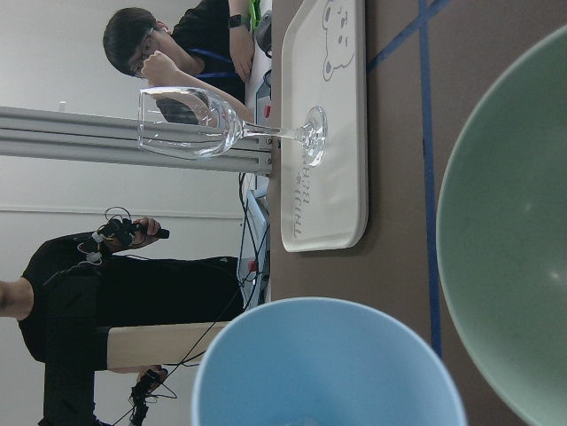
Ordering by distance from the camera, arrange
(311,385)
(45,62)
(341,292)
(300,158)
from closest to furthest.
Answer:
(311,385) → (341,292) → (300,158) → (45,62)

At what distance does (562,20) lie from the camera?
19.3 cm

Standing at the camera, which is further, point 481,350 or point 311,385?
point 311,385

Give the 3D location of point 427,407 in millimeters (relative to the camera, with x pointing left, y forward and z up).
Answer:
(-55, 158, -74)

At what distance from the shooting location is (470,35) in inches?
9.89

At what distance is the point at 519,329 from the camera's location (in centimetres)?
17.0

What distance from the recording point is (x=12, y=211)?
2.19m

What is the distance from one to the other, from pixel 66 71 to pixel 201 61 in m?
1.46

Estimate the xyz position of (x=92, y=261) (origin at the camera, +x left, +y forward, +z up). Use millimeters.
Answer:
(536, 1154, -128)

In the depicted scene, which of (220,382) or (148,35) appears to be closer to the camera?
(220,382)

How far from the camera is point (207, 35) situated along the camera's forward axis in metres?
1.37

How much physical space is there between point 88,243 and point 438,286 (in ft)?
3.62

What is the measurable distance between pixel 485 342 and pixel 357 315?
0.05m

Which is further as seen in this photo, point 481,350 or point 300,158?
point 300,158

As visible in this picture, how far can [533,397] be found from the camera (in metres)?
0.15

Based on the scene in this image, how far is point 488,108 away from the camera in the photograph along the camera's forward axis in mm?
163

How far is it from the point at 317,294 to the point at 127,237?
884 millimetres

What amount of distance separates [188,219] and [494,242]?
239.3 cm

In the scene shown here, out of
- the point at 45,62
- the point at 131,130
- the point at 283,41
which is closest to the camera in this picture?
the point at 131,130

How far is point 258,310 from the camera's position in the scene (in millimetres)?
184

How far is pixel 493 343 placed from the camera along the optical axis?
0.17m

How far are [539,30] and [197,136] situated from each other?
0.31m

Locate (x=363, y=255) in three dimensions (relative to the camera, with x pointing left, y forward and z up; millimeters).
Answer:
(-71, 369, -36)
